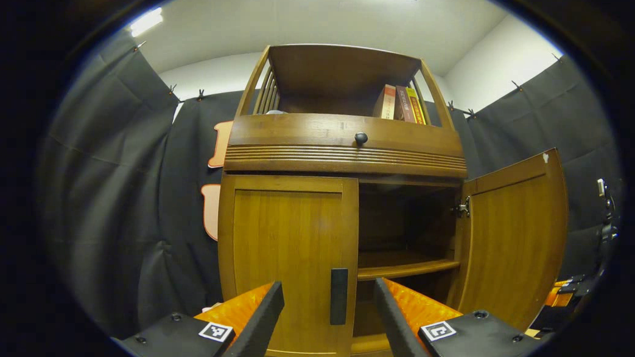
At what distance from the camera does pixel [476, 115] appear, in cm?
About 100.8 centimetres
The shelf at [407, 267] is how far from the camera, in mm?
About 368 millimetres
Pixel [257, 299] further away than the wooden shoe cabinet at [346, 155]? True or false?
False
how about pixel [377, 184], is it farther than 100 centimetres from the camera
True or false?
False
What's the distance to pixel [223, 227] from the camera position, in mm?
About 341 millimetres
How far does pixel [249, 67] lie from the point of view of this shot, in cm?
About 127.3 centimetres
